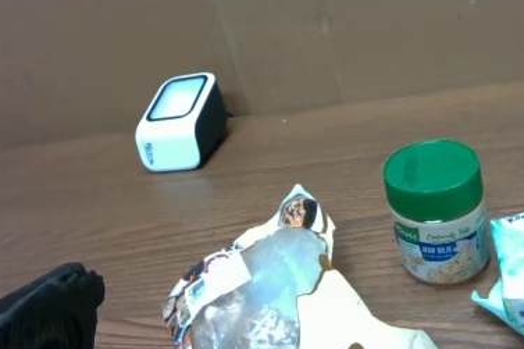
In 3D, how far are the fingertips from the green lid at 432,171, in centimeters?
Answer:
21.6
